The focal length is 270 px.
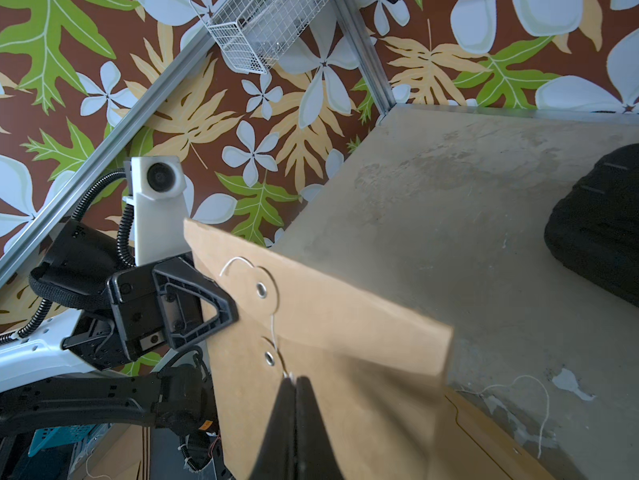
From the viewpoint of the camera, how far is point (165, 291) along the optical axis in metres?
0.189

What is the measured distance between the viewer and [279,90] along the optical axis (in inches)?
25.09

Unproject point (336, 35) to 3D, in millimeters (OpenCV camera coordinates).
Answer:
(38, -466, 662)

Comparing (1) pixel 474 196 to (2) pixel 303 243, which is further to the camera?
(2) pixel 303 243

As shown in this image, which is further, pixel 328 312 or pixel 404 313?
pixel 328 312

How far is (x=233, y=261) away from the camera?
14.7 centimetres

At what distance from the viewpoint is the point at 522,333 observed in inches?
13.89

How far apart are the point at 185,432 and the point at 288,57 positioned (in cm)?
73.7

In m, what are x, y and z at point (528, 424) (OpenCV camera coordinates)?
(0.220, 0.182, 0.310)

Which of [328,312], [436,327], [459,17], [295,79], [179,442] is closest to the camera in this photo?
[436,327]

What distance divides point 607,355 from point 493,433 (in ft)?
0.449

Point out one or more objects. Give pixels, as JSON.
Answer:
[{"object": "thin white string", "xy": [273, 332]}]

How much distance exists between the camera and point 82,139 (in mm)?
467

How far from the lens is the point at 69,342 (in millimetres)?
253

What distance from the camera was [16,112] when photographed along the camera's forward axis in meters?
0.407

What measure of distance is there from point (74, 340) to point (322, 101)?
2.230 ft

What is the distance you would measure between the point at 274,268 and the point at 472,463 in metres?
0.341

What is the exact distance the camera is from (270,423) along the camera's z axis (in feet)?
0.238
